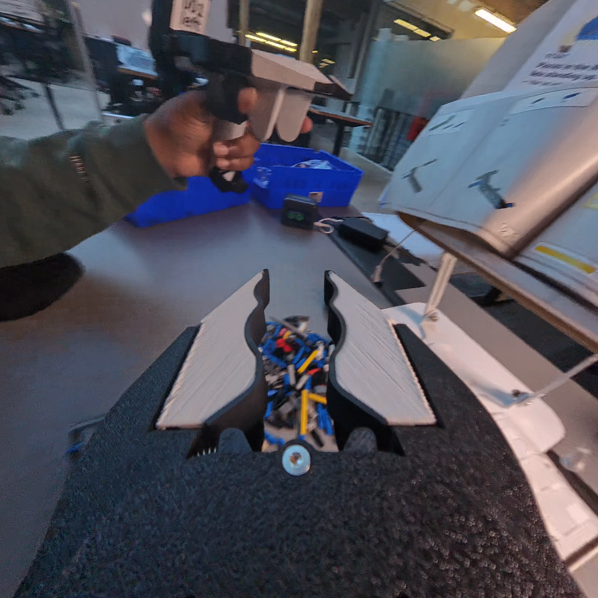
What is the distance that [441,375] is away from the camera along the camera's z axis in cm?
7.5

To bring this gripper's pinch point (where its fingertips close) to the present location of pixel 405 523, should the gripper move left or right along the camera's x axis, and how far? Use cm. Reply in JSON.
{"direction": "right", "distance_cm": 1.8}

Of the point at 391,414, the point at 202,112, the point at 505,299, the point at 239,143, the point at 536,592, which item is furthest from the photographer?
the point at 505,299

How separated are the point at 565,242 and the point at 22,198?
1.478ft

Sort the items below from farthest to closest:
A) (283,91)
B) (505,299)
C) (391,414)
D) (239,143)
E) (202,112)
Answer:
(505,299) > (239,143) > (202,112) > (283,91) > (391,414)

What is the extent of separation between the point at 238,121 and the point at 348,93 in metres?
0.100

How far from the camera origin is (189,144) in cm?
24.6

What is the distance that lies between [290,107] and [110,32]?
237.3cm

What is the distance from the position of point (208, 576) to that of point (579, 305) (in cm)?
24.1

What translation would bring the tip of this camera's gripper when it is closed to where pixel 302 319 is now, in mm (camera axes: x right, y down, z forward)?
(5, 43, 193)

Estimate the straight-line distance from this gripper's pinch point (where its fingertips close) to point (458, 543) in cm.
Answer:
12.7

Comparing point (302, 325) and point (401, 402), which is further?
point (302, 325)

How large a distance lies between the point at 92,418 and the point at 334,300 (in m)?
0.239

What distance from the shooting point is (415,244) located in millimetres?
1564

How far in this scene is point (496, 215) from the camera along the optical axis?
0.638ft

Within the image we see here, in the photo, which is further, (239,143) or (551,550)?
(239,143)

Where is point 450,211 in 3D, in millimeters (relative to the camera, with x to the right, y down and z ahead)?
(134, -77, 221)

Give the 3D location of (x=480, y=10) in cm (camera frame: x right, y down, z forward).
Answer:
(242.9, -386.6, 336.5)

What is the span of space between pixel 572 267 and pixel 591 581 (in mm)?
241

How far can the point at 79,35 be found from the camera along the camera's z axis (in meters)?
1.579

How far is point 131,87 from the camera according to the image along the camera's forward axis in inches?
93.46

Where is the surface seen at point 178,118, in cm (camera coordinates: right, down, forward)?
(-11.1, -16.6, 23.2)

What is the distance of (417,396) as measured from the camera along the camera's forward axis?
0.069 m

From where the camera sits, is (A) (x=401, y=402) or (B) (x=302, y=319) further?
(B) (x=302, y=319)

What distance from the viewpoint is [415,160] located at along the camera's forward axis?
0.288 meters

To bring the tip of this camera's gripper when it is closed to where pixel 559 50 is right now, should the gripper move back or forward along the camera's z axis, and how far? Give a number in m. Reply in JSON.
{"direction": "forward", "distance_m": 0.061}

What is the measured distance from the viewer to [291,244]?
1.680 ft
